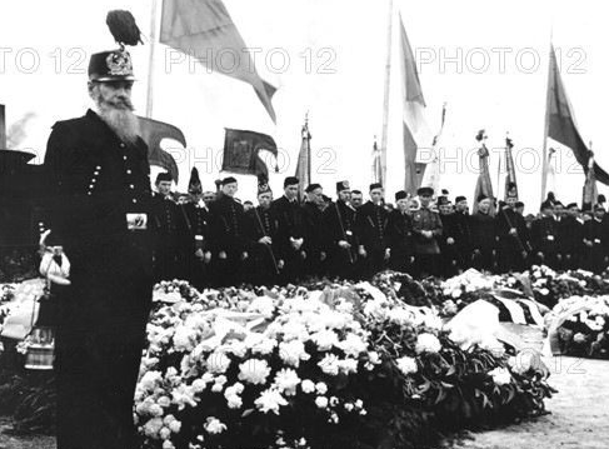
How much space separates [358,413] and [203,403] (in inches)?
32.2

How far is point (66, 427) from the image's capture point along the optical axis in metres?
3.79

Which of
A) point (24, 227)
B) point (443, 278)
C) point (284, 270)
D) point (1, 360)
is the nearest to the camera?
point (1, 360)

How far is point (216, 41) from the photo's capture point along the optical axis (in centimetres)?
900

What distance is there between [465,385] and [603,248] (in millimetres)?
11814

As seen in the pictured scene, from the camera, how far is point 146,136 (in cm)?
834

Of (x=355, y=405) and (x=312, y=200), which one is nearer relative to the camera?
(x=355, y=405)

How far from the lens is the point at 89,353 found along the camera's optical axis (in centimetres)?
389

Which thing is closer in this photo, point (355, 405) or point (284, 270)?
point (355, 405)

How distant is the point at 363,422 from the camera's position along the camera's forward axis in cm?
421

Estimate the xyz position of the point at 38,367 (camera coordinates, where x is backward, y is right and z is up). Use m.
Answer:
(-4.20, -1.42, -0.76)

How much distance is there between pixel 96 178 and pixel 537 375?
3.34 m

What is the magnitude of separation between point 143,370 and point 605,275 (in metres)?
10.9

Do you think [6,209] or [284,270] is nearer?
[6,209]

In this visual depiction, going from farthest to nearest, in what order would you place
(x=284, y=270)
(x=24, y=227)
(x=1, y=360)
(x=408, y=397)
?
1. (x=284, y=270)
2. (x=24, y=227)
3. (x=1, y=360)
4. (x=408, y=397)

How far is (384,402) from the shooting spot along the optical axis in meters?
4.45

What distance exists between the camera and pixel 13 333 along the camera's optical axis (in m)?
5.70

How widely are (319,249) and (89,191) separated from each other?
27.0ft

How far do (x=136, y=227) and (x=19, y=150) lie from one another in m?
4.93

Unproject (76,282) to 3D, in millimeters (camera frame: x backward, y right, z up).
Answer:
(-3886, -1118, -283)

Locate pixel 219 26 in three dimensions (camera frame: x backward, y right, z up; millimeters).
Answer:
(-9113, -978, 2271)

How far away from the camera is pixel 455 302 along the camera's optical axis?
10.2 meters

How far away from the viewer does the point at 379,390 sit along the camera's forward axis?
446cm
